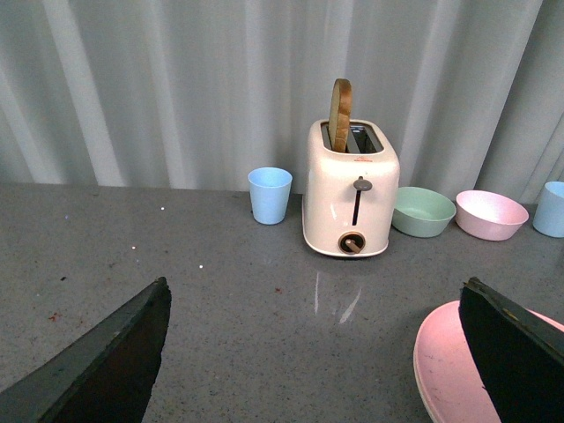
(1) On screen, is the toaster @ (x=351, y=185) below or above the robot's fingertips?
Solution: above
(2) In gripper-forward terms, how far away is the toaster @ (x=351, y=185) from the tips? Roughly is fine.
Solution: 36 cm
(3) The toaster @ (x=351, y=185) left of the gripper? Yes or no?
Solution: no
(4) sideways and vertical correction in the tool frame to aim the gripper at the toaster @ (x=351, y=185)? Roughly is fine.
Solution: right by 9 cm / down by 14 cm
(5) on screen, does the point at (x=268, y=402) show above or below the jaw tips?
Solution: below
